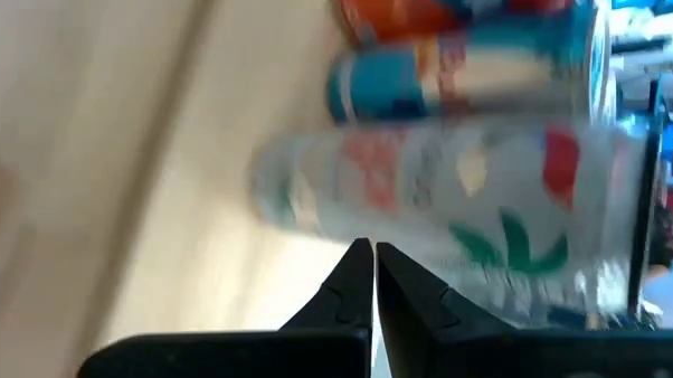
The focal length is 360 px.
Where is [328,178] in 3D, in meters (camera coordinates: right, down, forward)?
(-0.003, -0.004, 0.152)

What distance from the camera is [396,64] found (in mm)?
184

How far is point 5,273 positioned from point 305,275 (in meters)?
0.14

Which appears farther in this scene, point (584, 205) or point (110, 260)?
point (110, 260)

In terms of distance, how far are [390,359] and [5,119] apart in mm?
176

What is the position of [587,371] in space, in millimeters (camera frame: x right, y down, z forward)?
(25, 18, 34)

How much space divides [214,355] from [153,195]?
0.14m

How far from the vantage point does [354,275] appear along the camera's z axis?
7.9cm

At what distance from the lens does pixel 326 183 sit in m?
0.15

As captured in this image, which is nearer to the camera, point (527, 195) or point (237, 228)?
point (527, 195)

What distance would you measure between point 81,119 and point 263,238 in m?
0.10

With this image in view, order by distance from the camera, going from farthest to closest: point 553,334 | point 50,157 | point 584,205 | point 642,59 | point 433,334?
point 642,59, point 50,157, point 584,205, point 433,334, point 553,334

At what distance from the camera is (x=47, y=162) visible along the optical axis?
0.531 feet

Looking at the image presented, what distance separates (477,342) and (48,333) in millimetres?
201

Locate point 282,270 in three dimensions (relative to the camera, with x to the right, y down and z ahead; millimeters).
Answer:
(-31, 47, 209)

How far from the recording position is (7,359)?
15.9 centimetres

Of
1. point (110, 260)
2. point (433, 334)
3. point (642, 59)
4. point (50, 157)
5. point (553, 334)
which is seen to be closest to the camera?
point (553, 334)

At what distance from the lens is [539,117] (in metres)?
0.15

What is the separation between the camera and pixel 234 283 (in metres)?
0.19

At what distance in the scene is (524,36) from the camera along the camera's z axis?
0.464 feet

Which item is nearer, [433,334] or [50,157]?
[433,334]

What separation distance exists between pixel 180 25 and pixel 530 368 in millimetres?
221

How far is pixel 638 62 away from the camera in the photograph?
136.10 inches
